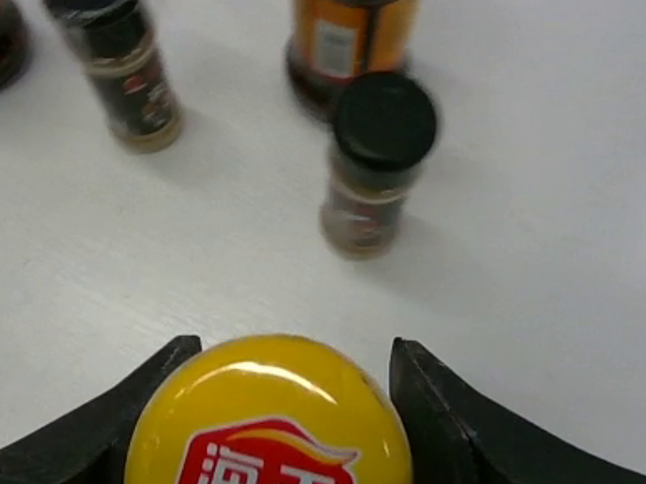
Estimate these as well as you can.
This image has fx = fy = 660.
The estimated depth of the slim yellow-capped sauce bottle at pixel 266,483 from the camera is 3.1 inches.
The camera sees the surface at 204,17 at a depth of 14.8 inches.
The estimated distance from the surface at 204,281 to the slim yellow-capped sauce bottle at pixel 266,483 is 9.8 inches.
